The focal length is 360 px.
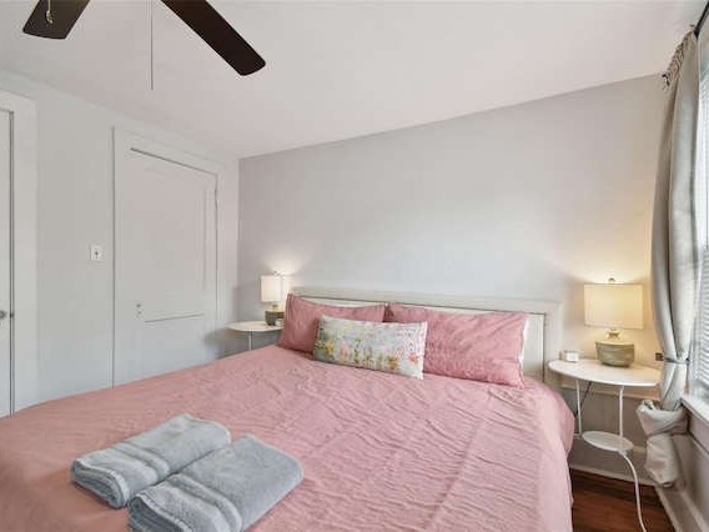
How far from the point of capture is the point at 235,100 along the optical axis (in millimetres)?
2401

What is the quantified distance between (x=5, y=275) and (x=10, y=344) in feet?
1.36

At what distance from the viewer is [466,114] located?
2599mm

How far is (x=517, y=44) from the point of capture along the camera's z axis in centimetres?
181

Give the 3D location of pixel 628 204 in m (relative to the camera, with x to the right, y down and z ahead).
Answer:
(1.63, -0.37, 2.17)

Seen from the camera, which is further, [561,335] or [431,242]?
[431,242]

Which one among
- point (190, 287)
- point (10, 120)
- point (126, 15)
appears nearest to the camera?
point (126, 15)

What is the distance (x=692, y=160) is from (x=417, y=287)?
65.4 inches

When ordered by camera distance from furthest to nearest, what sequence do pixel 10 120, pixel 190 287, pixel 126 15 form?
pixel 190 287 → pixel 10 120 → pixel 126 15

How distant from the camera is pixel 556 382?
88.7 inches

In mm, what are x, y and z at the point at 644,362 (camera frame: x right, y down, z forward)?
(1690, 565, 2122)

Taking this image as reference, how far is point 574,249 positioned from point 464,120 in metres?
1.17

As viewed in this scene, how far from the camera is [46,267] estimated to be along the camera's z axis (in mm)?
2244

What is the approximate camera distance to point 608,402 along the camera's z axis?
7.21ft

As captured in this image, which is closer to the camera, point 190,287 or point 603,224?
point 603,224

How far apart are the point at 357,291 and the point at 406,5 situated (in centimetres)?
198

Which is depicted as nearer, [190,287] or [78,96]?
[78,96]

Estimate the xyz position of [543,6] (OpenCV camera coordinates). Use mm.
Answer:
(815, -1119, 1560)

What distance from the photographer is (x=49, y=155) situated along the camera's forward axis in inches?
88.5

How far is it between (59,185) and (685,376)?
370cm

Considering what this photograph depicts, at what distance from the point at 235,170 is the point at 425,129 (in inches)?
78.7

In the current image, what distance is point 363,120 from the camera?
2.70m

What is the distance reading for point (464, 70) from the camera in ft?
6.66
